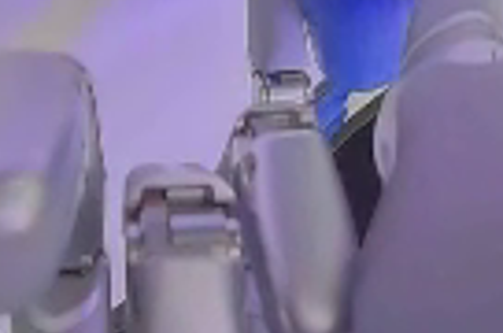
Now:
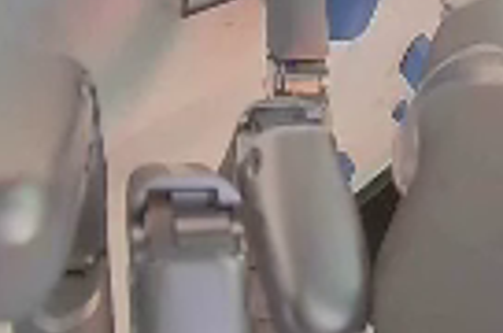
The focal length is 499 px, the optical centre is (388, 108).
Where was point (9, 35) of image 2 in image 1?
out of view
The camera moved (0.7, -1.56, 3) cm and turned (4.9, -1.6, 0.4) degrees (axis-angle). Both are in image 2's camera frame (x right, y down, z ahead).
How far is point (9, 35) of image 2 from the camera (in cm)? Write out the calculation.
Match in image 1: out of view, so can't triangulate
Depth by eye ~ 9.4 cm
